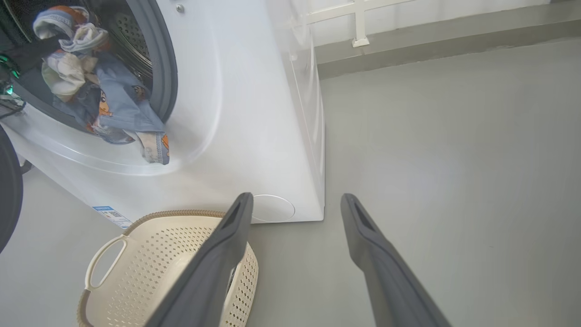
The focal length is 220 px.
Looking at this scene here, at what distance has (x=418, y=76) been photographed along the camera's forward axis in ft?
2.758

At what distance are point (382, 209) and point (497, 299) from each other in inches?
9.43

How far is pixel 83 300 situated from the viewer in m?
0.371

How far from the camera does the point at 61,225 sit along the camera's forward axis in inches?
30.12

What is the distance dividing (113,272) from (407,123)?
83.3 cm

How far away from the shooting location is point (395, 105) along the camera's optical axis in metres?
0.752

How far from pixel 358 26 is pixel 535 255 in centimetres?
103.0

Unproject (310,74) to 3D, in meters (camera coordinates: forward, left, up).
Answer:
(0.487, -0.045, 0.234)

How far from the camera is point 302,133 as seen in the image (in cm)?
34.3

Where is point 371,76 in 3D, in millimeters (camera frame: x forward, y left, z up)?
(933, -345, 442)

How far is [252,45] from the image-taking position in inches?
9.65

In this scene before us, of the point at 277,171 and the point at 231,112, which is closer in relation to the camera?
the point at 231,112

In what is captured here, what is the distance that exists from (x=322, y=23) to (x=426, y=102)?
637 millimetres

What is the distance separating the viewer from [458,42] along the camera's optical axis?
84.2 cm

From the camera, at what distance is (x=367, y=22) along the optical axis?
1.004 metres

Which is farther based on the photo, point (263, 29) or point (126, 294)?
point (126, 294)

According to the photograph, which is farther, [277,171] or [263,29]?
[277,171]

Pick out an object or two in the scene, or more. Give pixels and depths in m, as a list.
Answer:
- washing machine (254, 114): 0.309 m
- basket (172, 214): 0.465 m
